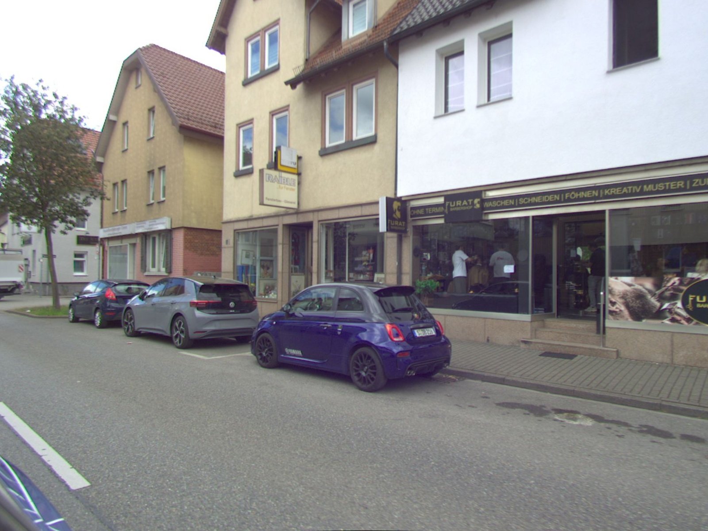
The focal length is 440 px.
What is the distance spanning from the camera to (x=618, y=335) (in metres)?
7.56

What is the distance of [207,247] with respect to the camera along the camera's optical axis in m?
19.5

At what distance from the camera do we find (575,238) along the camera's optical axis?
12.7 meters

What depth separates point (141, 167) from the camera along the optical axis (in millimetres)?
21422

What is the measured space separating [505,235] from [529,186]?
3.11m

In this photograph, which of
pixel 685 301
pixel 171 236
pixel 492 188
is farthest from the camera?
pixel 171 236

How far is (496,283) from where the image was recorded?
1125cm

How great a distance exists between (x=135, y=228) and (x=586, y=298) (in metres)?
19.5

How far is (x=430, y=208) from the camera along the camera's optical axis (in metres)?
10.2

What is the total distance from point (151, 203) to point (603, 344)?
19139mm

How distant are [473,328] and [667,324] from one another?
3.51 meters

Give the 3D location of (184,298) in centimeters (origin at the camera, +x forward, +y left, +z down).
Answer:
(969, 367, 69)

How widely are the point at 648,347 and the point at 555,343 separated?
1485 millimetres

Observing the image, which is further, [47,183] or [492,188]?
[47,183]

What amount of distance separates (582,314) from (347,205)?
251 inches

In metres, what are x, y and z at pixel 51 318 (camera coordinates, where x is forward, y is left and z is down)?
(16.36, 10.91, 1.88)

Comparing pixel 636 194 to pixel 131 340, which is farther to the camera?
pixel 131 340

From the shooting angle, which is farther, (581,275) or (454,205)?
(581,275)

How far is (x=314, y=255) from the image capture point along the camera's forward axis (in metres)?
13.0

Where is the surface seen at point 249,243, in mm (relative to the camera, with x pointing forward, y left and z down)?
(16397, 3838, -792)

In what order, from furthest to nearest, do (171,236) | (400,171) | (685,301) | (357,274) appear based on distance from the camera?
(171,236)
(357,274)
(400,171)
(685,301)

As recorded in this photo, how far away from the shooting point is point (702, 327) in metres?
6.77

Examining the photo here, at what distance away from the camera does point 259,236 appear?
17228 millimetres
